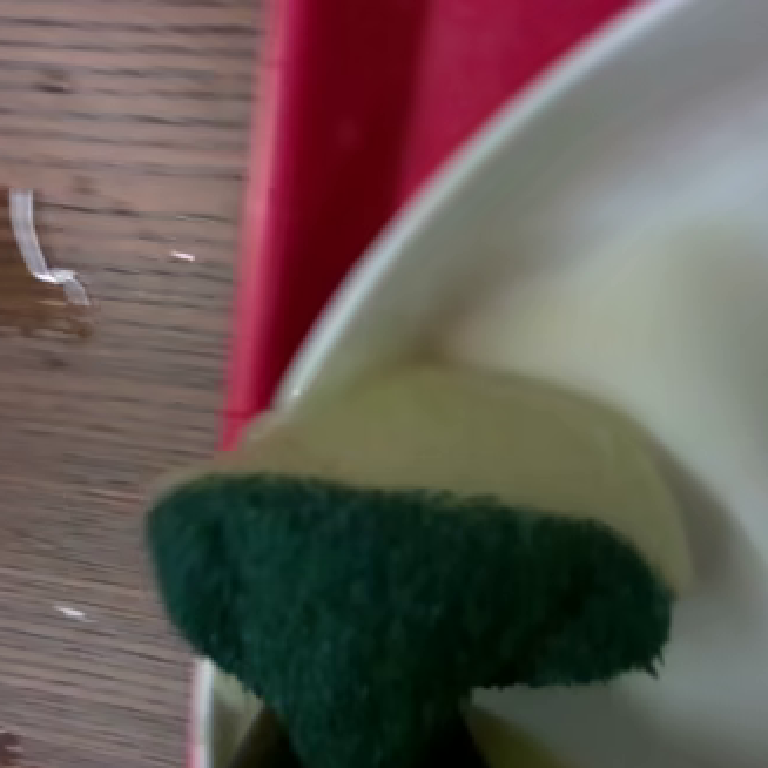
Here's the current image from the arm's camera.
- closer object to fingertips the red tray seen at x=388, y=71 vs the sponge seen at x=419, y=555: sponge
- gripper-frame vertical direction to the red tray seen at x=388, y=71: up
